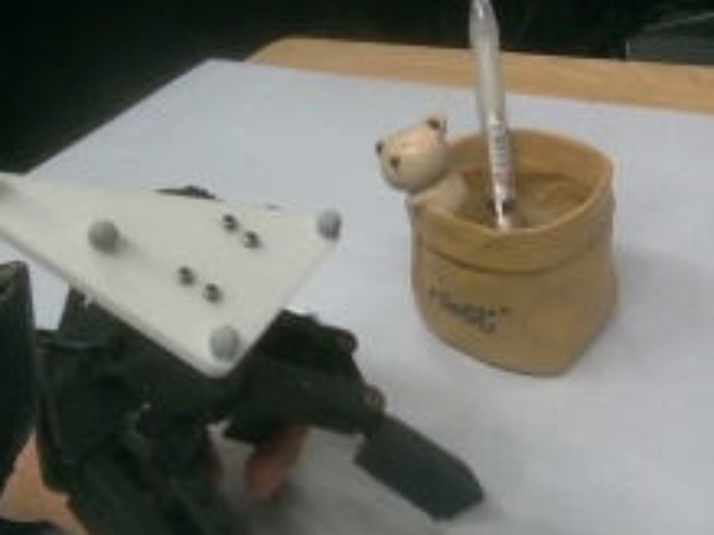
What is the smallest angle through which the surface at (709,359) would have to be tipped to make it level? 0 degrees
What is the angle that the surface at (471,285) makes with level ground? 88 degrees
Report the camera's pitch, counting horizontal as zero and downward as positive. 37 degrees
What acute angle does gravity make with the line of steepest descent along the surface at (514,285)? 0 degrees
